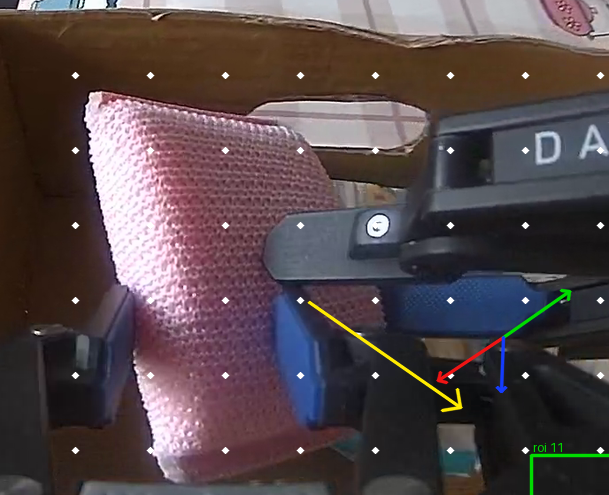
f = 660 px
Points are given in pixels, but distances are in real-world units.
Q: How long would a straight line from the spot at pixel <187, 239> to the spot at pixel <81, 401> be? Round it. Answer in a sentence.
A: It comes to 5 cm.
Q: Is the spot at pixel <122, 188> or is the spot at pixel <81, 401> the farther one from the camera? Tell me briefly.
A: the spot at pixel <122, 188>
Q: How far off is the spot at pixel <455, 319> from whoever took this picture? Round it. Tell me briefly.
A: Depth: 17 cm.
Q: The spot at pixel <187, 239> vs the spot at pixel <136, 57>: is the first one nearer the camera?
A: Yes
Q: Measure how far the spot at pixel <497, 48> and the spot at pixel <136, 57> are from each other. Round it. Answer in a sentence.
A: I'd say 14 cm.
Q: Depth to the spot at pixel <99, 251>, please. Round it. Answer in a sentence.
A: That's 28 cm.
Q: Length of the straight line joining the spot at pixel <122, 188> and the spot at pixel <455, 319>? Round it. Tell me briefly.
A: 9 cm
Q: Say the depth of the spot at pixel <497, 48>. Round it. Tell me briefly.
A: Estimated at 25 cm.
